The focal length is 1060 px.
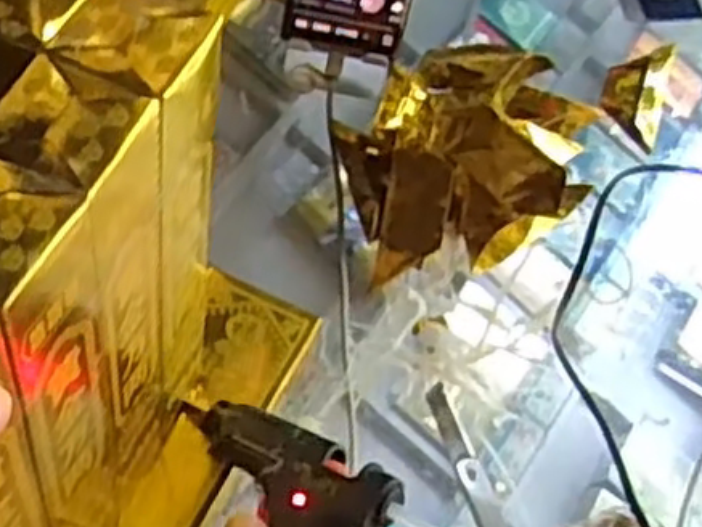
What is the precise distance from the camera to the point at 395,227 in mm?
609

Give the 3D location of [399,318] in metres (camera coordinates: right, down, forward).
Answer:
(0.025, 0.032, 0.614)

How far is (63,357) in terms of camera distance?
324mm

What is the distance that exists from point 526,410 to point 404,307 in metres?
0.17

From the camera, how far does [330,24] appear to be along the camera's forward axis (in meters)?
0.66

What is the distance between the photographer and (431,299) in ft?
2.03

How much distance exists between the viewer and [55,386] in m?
0.33

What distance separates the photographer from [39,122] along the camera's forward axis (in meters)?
0.30

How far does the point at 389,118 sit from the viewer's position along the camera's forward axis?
65.3 cm

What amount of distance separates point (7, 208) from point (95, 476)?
0.546 ft

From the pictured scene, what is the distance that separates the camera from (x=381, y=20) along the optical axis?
2.162ft

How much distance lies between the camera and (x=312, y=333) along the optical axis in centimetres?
55.2

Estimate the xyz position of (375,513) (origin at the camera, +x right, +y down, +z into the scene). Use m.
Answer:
(0.008, 0.104, 0.445)

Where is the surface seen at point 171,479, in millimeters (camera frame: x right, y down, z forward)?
(-87, 104, 500)
